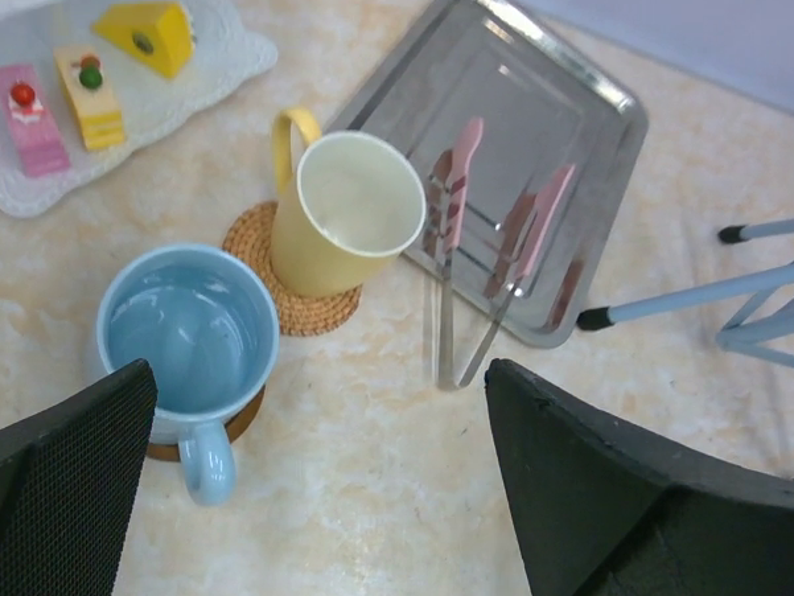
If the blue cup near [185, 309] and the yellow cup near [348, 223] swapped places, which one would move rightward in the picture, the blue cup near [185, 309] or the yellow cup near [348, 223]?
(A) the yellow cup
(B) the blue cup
(B) the blue cup
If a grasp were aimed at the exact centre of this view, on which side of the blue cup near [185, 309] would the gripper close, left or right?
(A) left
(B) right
(B) right
